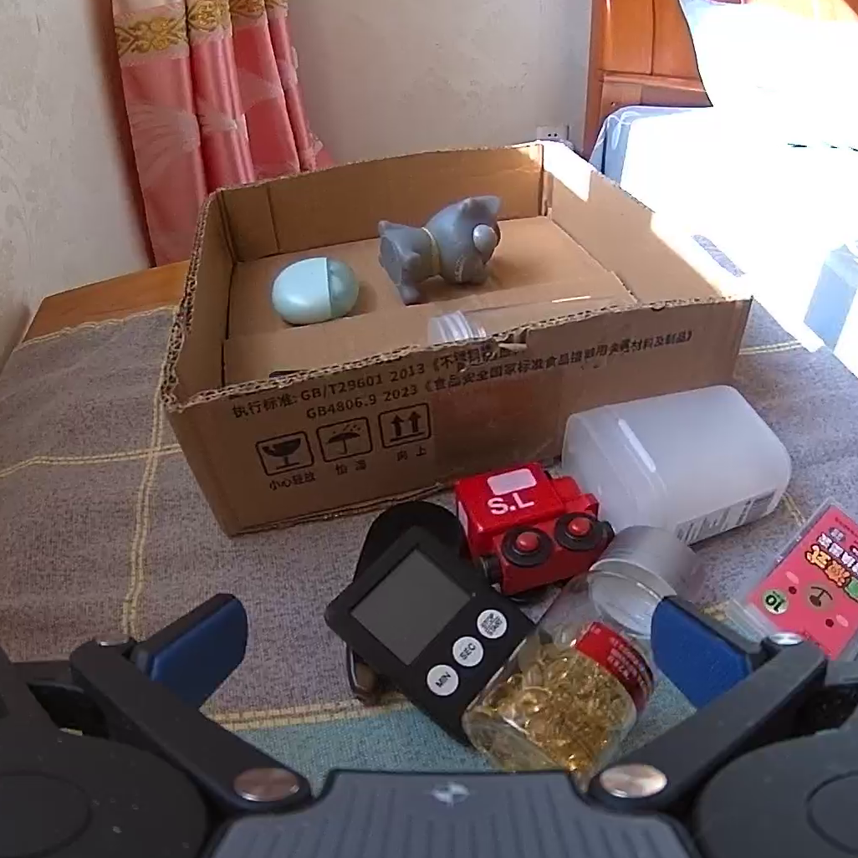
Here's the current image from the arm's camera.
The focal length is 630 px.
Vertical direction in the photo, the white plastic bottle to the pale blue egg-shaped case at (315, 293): up.
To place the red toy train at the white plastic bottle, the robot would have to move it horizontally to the right in the image.
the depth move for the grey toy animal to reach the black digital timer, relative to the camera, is closer
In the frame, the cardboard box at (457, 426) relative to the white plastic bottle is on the left.
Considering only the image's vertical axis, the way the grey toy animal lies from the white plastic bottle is up.
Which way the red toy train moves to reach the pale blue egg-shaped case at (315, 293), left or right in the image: left.
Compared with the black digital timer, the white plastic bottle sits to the right in the photo.
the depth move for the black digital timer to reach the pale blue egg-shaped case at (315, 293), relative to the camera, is farther
